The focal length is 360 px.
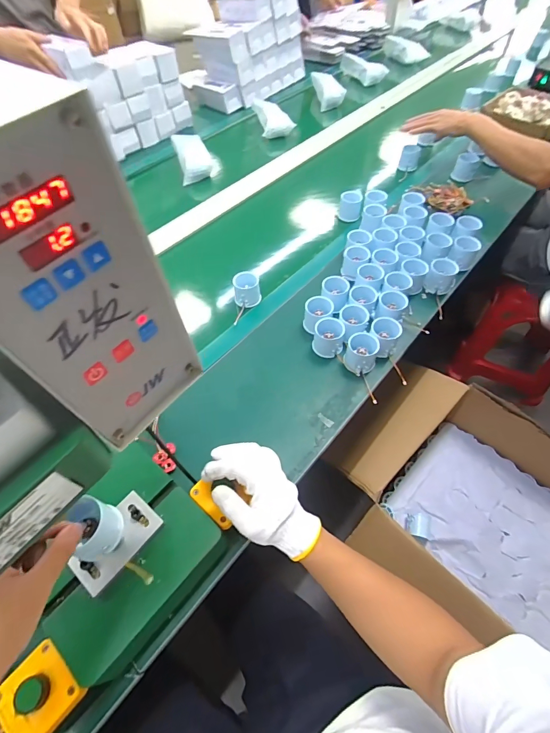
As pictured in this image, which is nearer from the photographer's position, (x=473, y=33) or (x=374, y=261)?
(x=374, y=261)

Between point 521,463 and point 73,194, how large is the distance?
3.948 feet

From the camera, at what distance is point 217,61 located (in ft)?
4.421

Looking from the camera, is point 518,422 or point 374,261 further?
point 518,422

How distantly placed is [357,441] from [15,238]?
2.750ft

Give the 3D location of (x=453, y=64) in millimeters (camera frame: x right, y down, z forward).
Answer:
(822, -1390, 1655)

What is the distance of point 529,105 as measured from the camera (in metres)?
1.164

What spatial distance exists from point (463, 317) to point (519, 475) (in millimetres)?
681

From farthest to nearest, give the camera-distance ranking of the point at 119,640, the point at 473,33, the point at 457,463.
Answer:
the point at 473,33
the point at 457,463
the point at 119,640

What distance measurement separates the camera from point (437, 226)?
2.713 feet

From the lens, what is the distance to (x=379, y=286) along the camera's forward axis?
0.723m

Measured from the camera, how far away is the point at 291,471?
21.55 inches

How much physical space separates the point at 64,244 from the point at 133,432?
0.445 ft

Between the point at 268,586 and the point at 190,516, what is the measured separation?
0.390 m

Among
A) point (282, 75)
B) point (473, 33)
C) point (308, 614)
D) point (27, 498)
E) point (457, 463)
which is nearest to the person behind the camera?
point (27, 498)

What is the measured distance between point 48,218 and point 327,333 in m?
0.536

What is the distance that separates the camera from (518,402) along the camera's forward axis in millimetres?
1489

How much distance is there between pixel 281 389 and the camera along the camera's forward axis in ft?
2.034

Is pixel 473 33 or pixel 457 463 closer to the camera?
pixel 457 463

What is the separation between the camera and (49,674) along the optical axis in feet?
1.193

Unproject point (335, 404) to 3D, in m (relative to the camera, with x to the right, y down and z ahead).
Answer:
(0.101, 0.063, 0.602)

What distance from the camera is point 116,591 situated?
407mm

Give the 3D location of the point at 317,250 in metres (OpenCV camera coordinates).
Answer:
(0.103, -0.281, 0.867)
